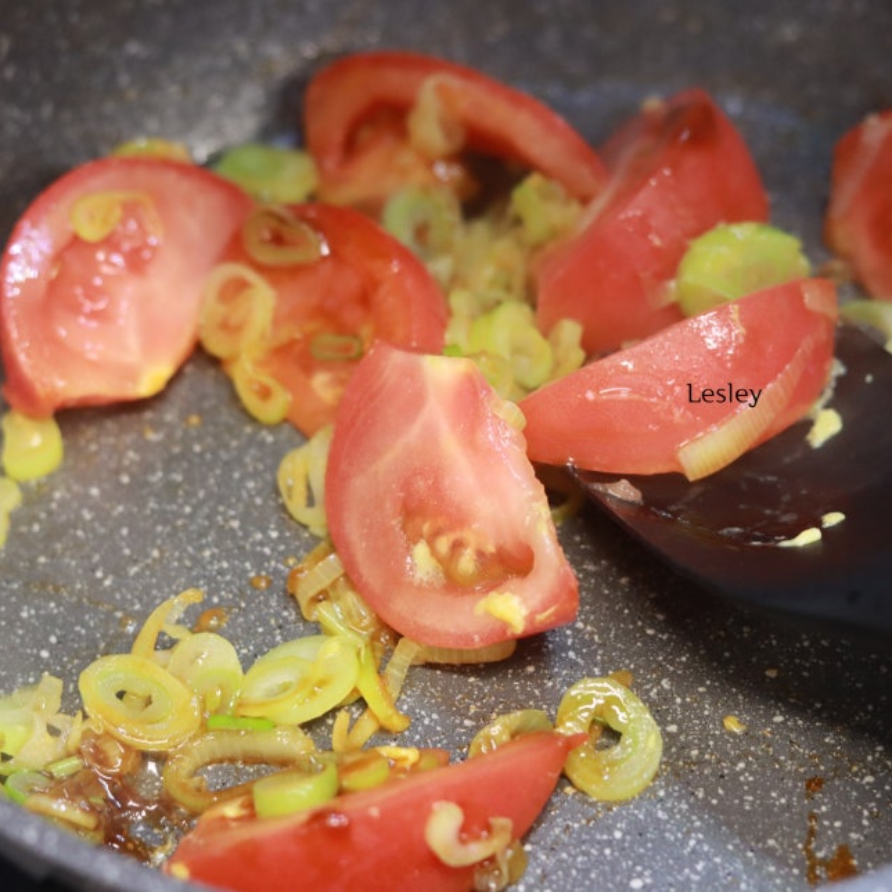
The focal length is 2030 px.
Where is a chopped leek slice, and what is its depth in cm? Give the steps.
Pixel: (736, 265)
Endpoints: (673, 284), (801, 244)
Span in the image = √((801 − 673)² + (284 − 244)²) = 134 px
True span ≈ 2.5 cm
Distance from the camera = focal length × true span / span in the image = 2030 × 2.5 / 134 = 37.9 cm
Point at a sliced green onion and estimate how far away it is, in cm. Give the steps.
Pixel: (232, 752)
Endpoints: (162, 783), (305, 734)
Span in the image = √((305 − 162)² + (783 − 734)²) = 151 px
True span ≈ 2.5 cm
Distance from the camera = focal length × true span / span in the image = 2030 × 2.5 / 151 = 33.6 cm
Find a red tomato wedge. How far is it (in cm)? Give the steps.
Pixel: (691, 389)
Endpoints: (531, 453), (833, 331)
Span in the image = √((833 − 531)² + (453 − 331)²) = 326 px
True span ≈ 5.6 cm
Distance from the camera = focal length × true span / span in the image = 2030 × 5.6 / 326 = 34.9 cm
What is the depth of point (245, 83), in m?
0.43
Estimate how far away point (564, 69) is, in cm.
43.9
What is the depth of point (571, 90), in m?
0.44
